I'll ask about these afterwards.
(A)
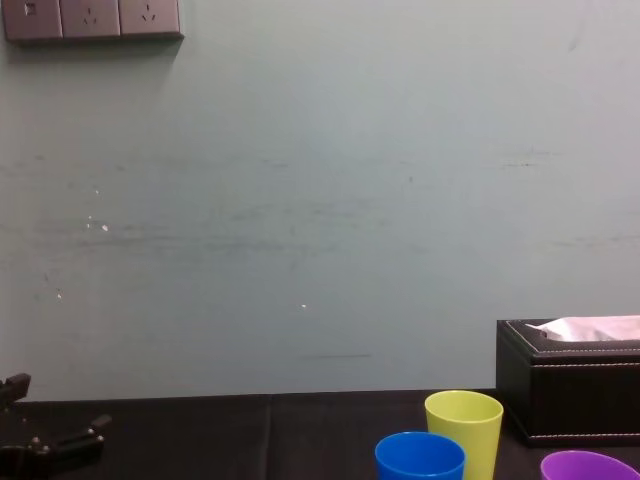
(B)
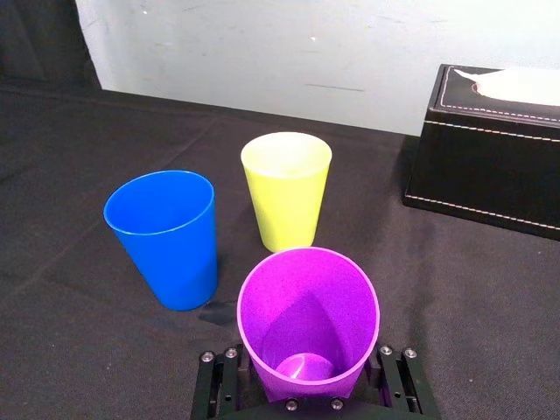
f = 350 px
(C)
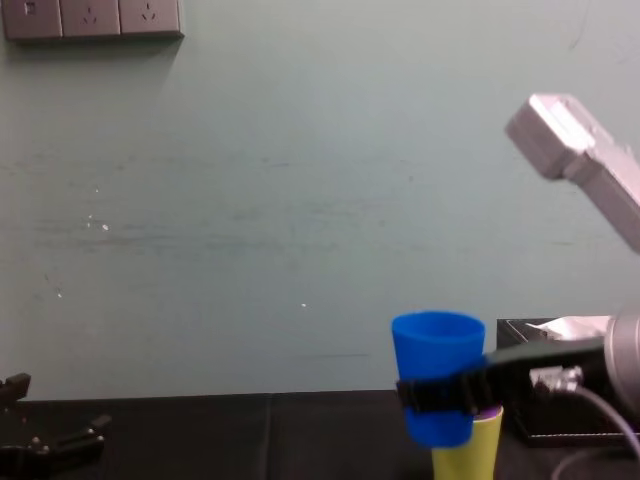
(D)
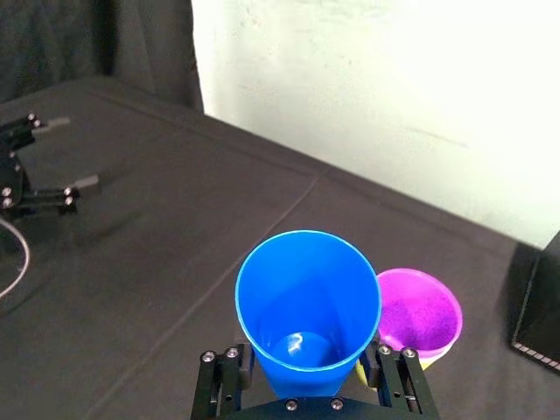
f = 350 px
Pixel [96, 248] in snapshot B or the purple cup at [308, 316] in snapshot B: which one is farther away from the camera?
pixel [96, 248] in snapshot B

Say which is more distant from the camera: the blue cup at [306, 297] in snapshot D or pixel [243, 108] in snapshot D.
pixel [243, 108] in snapshot D

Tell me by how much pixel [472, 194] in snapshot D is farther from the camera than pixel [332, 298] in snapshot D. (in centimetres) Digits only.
49.6

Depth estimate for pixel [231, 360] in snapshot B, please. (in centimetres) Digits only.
14.9

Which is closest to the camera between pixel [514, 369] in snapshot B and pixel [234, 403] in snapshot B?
pixel [234, 403] in snapshot B

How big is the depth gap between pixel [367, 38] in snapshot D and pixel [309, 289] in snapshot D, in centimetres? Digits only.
45.1

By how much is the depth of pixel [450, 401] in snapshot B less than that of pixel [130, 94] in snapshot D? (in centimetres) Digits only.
47.9

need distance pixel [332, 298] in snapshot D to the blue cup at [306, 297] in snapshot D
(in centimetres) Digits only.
1.4

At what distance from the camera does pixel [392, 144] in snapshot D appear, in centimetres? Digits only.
72.3

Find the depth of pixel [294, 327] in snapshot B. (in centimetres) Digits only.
18.7

